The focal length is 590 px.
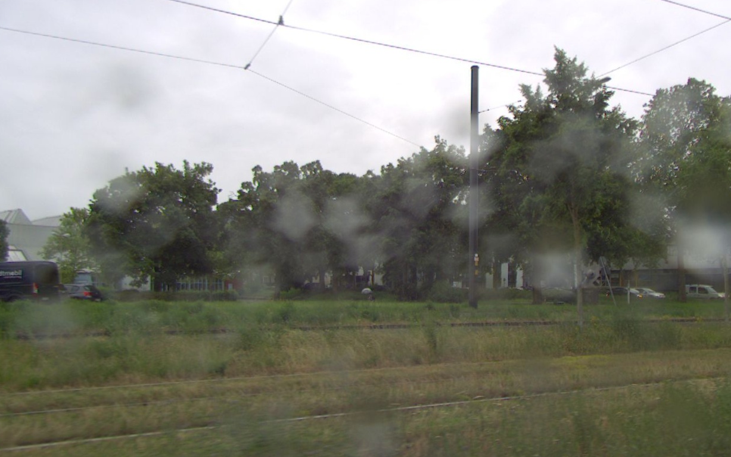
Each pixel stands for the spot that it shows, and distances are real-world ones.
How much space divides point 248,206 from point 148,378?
29.8 metres

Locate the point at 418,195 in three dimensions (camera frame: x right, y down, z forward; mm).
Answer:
(3767, -2230, 41664)

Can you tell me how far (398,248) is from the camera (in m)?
37.9

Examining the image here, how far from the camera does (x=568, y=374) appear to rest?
9.13m

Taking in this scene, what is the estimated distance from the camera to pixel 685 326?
1613 cm

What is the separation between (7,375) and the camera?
351 inches

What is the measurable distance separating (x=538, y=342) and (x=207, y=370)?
23.7 ft

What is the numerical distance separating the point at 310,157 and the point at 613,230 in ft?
67.5

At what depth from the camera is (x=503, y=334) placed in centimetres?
1281

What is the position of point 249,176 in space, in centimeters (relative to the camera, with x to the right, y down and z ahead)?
(-793, -340, 4092)

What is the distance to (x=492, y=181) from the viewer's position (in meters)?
37.7

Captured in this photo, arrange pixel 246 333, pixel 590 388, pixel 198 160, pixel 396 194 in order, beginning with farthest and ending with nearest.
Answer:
pixel 198 160
pixel 396 194
pixel 246 333
pixel 590 388

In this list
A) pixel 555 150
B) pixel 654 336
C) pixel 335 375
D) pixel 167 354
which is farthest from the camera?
pixel 555 150

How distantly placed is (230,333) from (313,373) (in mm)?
3353

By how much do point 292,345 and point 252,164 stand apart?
101ft

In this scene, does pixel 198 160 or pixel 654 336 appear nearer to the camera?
pixel 654 336

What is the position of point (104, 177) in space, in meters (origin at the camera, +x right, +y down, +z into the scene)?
(-18.02, -3.36, 41.70)

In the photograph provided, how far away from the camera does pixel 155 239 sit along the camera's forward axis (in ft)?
134

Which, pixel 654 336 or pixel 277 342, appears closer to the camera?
pixel 277 342

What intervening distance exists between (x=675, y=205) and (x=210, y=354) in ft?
48.7

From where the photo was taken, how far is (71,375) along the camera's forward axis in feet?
29.8

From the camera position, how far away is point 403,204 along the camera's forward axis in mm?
39223
